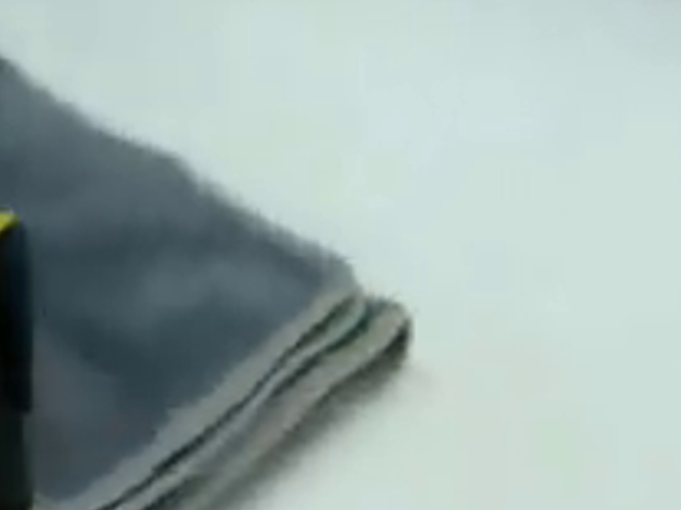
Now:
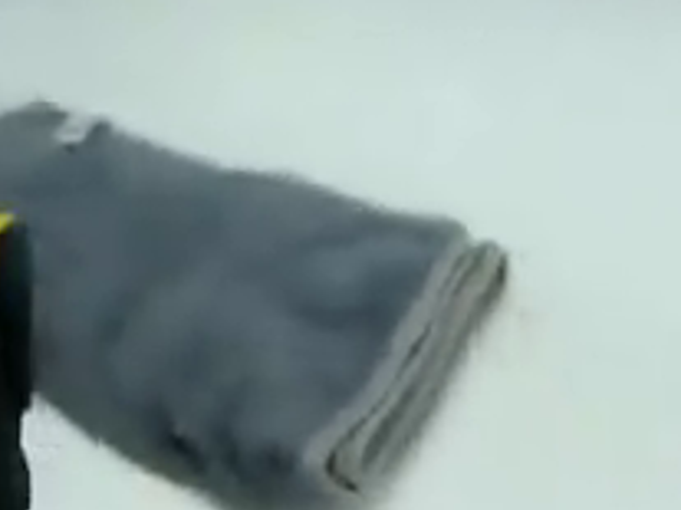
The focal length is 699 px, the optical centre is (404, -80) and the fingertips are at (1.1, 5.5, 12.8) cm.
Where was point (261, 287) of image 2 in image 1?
[98, 278]
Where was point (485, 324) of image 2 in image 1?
[376, 385]
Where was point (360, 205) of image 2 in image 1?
[232, 210]
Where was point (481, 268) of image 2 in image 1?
[368, 332]
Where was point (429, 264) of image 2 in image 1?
[285, 314]
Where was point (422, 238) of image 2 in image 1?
[291, 272]
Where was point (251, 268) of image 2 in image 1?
[92, 252]
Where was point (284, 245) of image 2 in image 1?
[133, 235]
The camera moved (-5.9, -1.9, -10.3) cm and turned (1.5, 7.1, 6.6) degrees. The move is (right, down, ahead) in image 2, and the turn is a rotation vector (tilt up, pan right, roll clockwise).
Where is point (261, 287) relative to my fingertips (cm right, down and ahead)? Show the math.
In image 1: (98, 278)
Lens distortion: too large to triangulate
Estimated depth: about 26.1 cm
Right of the camera: about -6.0 cm
Down from the camera: about 15.5 cm
Offset = (right, down, depth) - fingertips = (-6.0, 15.5, 26.1) - (1.1, 5.5, 12.8) = (-7.1, 10.0, 13.3) cm
If I closed now, would that point be between the fingertips? no
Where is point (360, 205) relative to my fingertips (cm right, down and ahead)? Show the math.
In image 1: (232, 210)
Lens distortion: significant, but it mostly cancels in the depth
Corrected for the turn = (232, 210) rotated by (-1.5, -7.1, -6.6) degrees = (172, 267)
Disparity in x = 172 - 360 = -188 px
Pixels from centre = 172 - 404 = -232 px
Depth = (focal length * move right - pixels from centre * move ahead) / disparity = (699 * (-5.9) - (-232) * (-10.3)) / (-188) = (-4124.1 - 2389.6) / (-188) = -6513.7 / (-188) = 34.6 cm
Right of the camera: about -2.3 cm
Down from the camera: about 15.0 cm
Offset = (right, down, depth) - fingertips = (-2.3, 15.0, 34.6) - (1.1, 5.5, 12.8) = (-3.4, 9.5, 21.8) cm
If I closed now, would that point be between the fingertips? no
